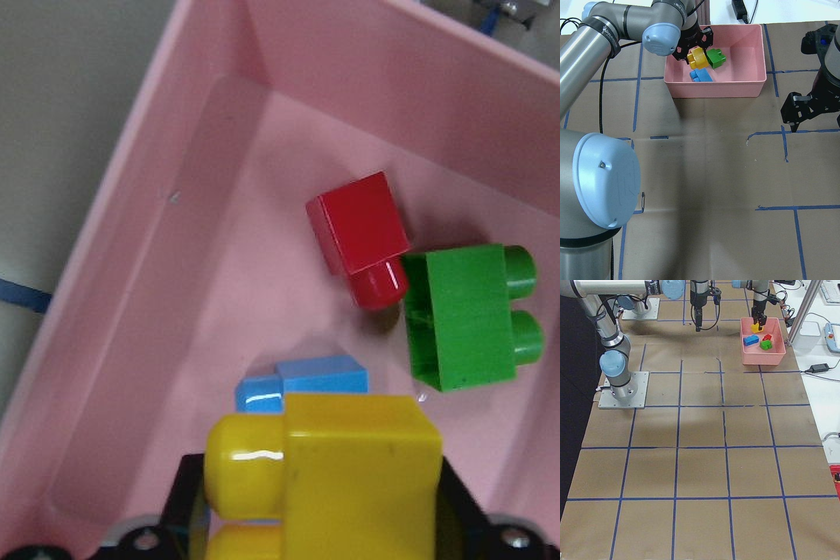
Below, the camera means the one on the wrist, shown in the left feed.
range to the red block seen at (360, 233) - 23.4 centimetres
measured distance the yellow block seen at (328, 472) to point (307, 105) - 18.3 centimetres
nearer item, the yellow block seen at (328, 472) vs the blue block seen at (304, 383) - the yellow block
